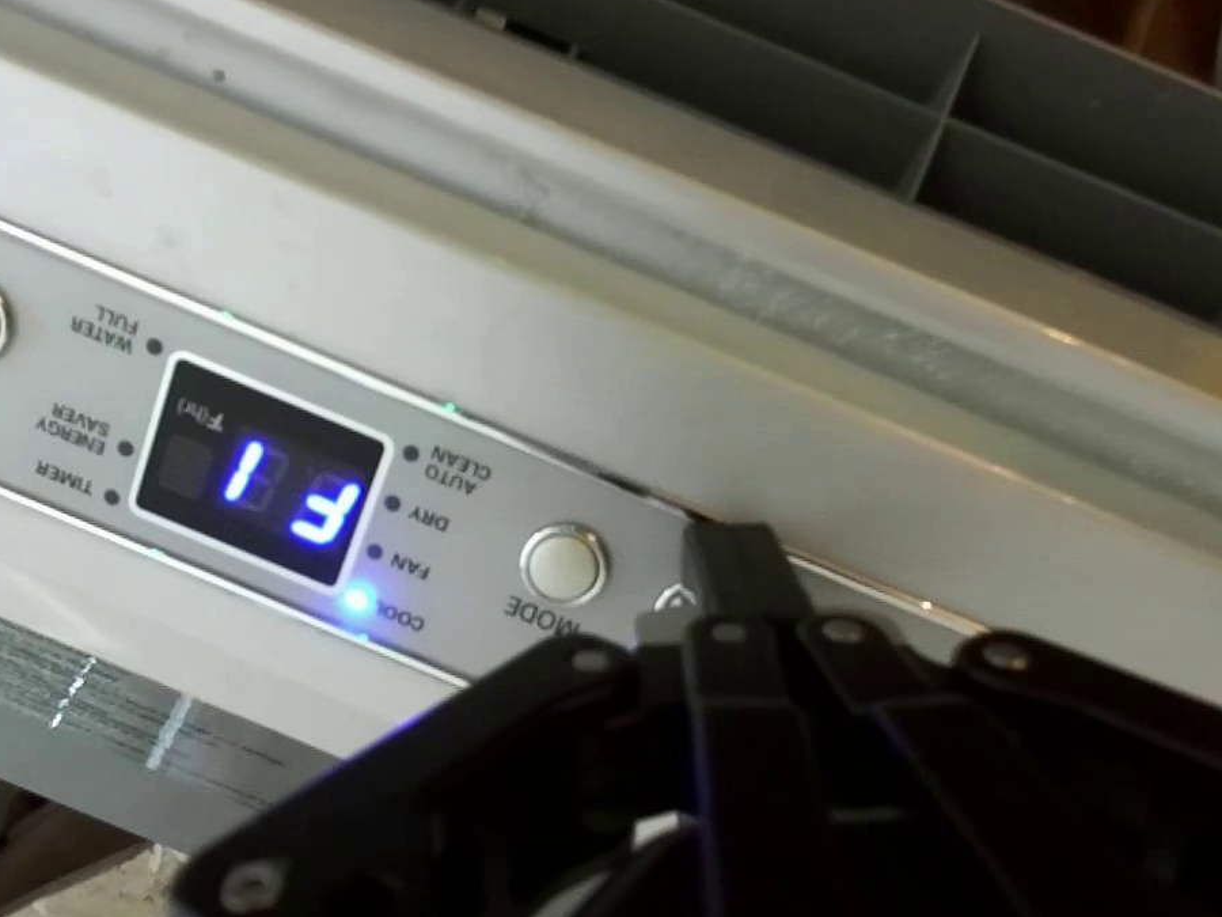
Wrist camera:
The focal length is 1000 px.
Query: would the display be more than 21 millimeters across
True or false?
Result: true
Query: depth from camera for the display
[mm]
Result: around 179 millimeters
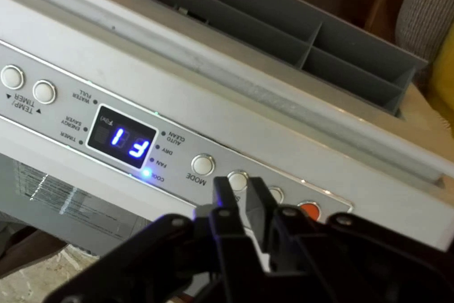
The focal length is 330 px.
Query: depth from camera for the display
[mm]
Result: around 221 millimeters
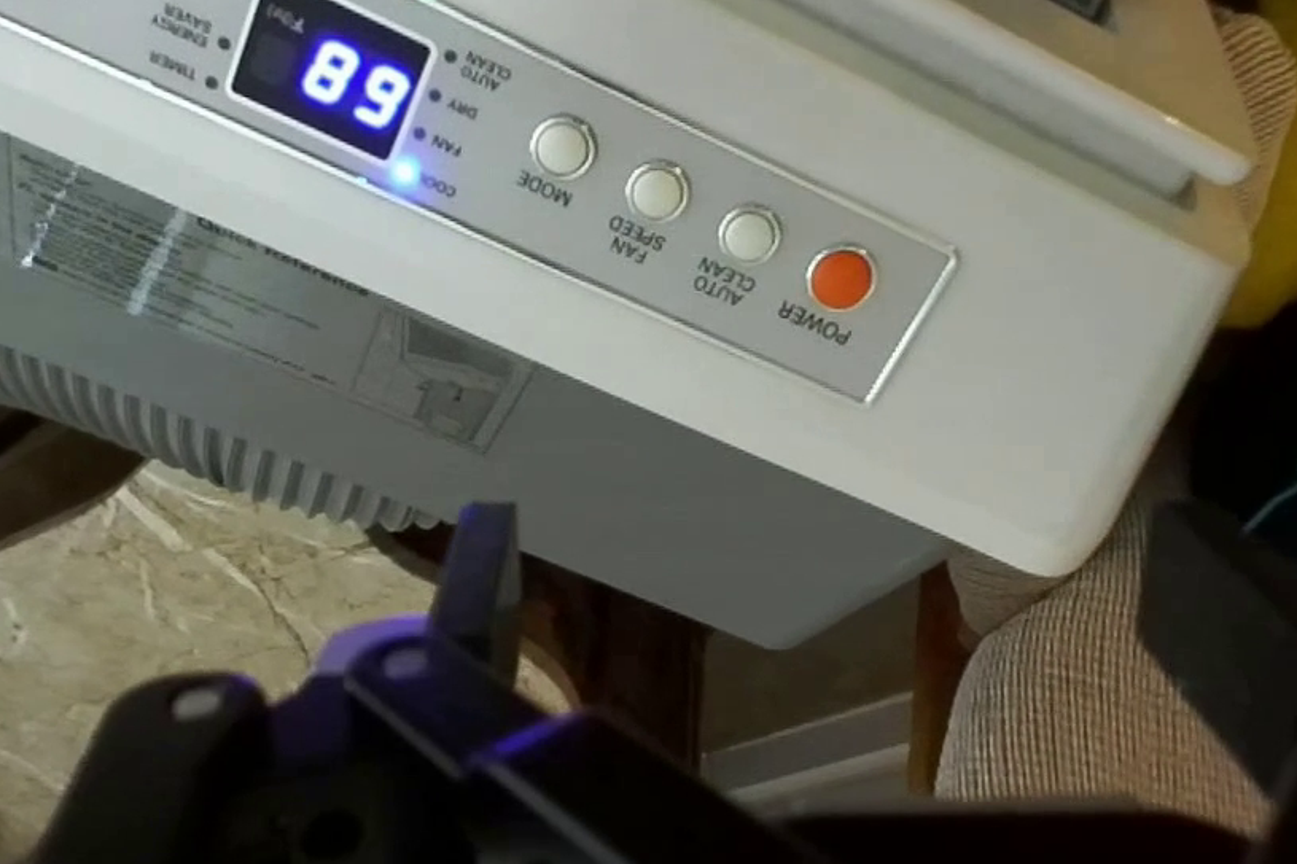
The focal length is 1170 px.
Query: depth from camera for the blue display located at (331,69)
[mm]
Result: around 276 millimeters
